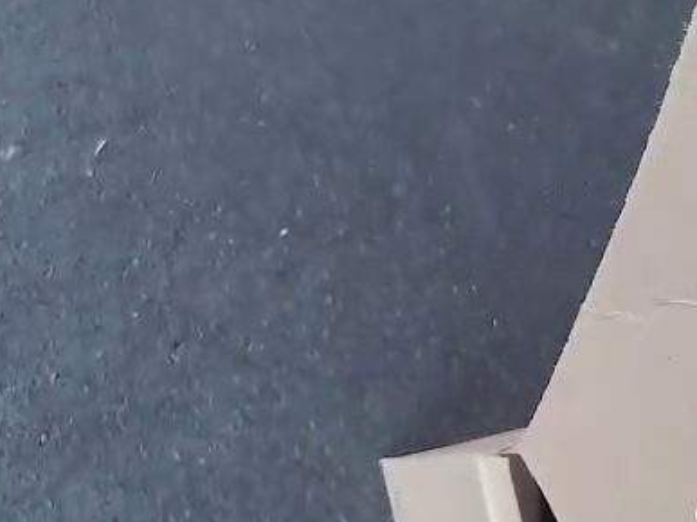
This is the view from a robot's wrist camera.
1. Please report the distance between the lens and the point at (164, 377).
25.9 cm.
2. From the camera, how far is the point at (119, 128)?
27.0 cm.
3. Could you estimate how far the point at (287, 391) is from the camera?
26.4 cm.
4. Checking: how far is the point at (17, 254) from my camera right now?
25.7 cm.
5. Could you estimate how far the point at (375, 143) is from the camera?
28.4 cm.
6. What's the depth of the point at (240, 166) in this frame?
27.5 cm.
